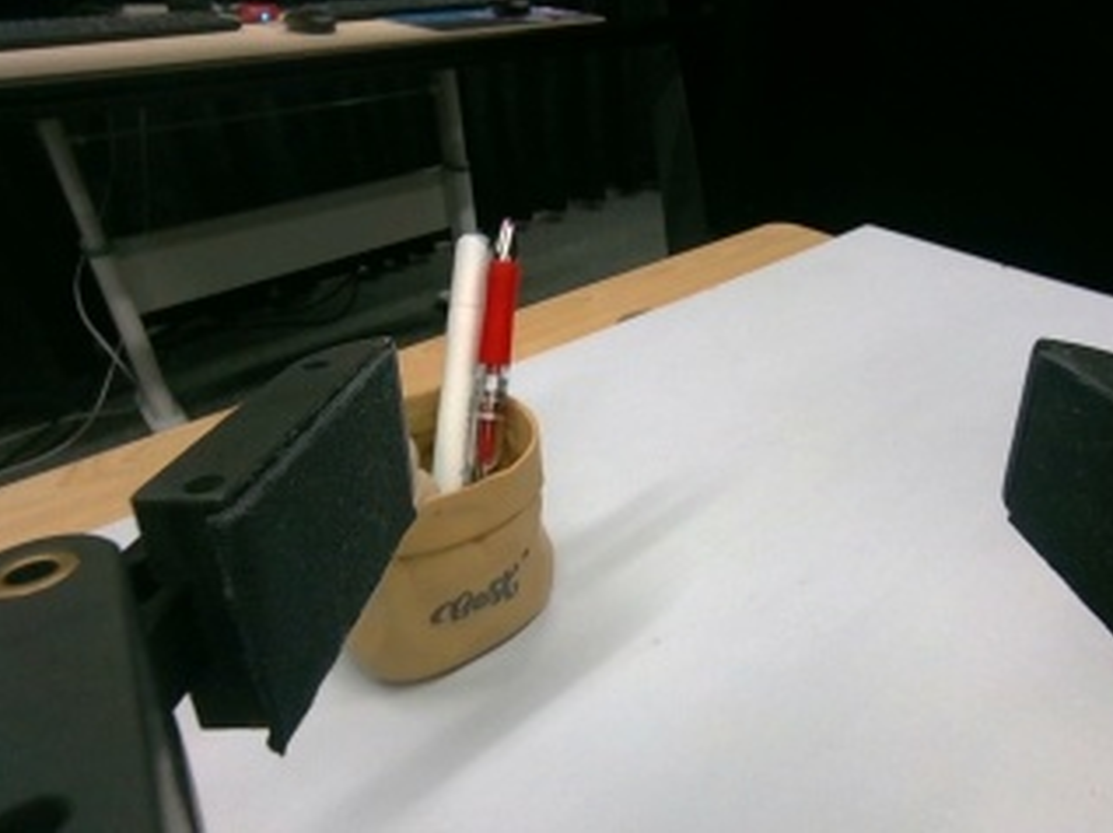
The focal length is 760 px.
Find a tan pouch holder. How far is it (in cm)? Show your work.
Position in the image: (460, 596)
Edges: (423, 677), (531, 418)
Span in pixels = sqrt((531 - 423)^2 + (677 - 418)^2) = 281 px
Actual span ≈ 9.5 cm
Distance = focal length * actual span / span in pixels = 760 * 9.5 / 281 = 25.7 cm
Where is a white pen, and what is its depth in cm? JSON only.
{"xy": [470, 246], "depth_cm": 27.6}
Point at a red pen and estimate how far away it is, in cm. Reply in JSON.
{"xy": [502, 288], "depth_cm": 27.2}
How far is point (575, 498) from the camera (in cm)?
35.4
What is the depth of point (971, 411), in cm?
41.4
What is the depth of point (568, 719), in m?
0.254
